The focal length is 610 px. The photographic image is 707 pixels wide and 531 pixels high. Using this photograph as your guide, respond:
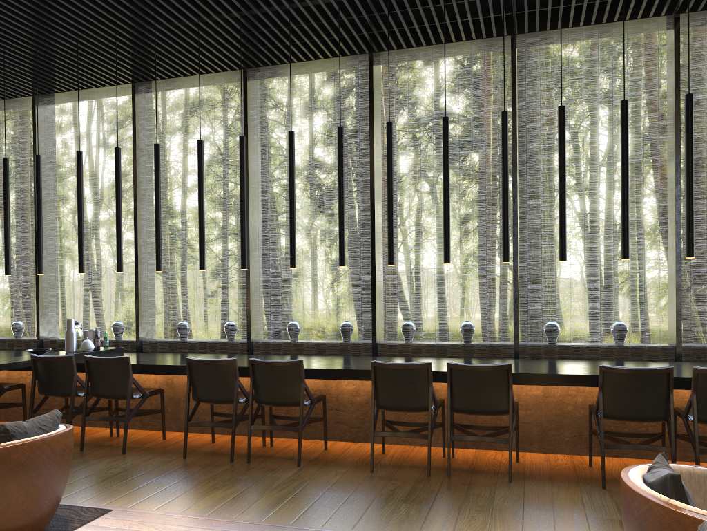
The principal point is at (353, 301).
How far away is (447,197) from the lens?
17.2 feet

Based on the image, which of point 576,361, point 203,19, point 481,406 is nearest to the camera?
point 481,406

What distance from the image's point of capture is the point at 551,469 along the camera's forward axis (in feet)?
15.1

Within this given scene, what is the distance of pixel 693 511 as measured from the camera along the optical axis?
2.07 m

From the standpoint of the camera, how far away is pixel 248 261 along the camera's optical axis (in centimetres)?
707

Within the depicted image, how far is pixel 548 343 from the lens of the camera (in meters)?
6.22

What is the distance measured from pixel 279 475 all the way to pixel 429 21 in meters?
4.54

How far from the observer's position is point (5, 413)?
6590mm

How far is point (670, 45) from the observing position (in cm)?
586

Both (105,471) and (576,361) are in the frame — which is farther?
(576,361)

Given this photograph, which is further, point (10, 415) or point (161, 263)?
point (10, 415)

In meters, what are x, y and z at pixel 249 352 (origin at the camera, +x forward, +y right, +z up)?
(7.09, -1.20, -0.58)

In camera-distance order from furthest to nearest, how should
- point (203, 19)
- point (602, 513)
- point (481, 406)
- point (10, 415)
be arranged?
point (10, 415) > point (203, 19) > point (481, 406) > point (602, 513)

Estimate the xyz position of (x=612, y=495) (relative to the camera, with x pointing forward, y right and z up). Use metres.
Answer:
(3.98, 1.68, -1.26)

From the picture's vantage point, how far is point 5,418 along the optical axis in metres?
6.59

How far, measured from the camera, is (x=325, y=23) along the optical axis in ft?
19.3

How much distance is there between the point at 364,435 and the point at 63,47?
503 centimetres

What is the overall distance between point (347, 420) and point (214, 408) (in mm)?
1340

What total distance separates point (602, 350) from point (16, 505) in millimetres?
5156

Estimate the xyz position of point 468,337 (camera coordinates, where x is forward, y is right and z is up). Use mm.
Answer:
(6496, 1222, -375)

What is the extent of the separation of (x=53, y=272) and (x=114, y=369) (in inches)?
142

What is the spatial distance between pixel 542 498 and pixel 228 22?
5064 mm

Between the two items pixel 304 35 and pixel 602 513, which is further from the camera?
pixel 304 35
